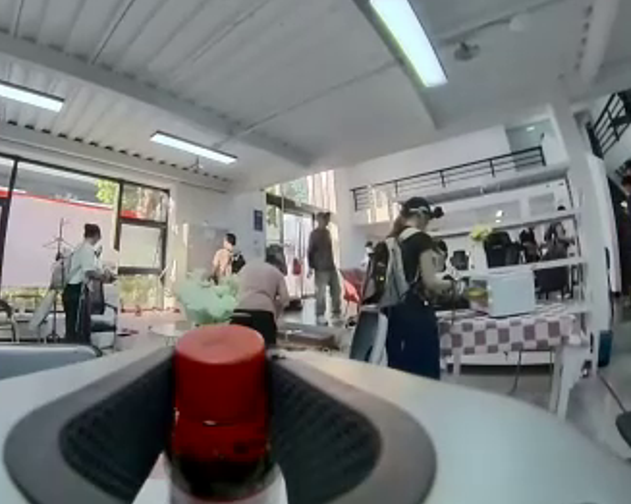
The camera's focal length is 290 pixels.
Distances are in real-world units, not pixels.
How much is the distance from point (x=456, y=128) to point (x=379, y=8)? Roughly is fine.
2.6m
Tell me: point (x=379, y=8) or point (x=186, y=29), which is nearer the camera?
point (x=379, y=8)
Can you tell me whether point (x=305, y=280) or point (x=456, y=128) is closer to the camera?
point (x=456, y=128)
